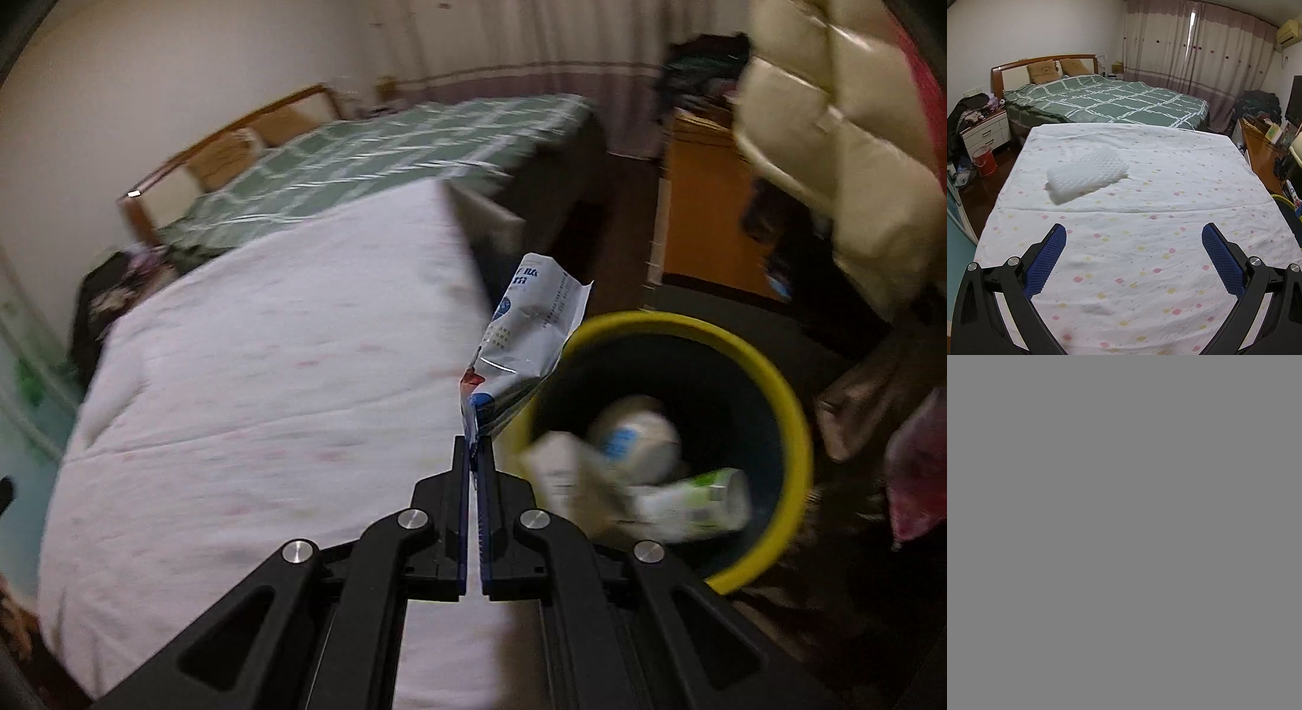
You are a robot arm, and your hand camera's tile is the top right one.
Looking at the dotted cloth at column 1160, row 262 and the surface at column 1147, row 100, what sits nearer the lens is the dotted cloth at column 1160, row 262.
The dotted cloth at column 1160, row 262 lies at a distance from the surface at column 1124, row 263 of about 48 millimeters.
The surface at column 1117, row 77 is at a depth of 3017 millimeters.
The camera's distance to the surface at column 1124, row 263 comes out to 190 millimeters.
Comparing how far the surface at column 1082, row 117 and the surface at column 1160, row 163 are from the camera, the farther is the surface at column 1082, row 117.
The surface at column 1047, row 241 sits 86 millimeters from the camera.
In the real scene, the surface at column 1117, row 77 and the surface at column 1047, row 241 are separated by 3590 millimeters, point to point.
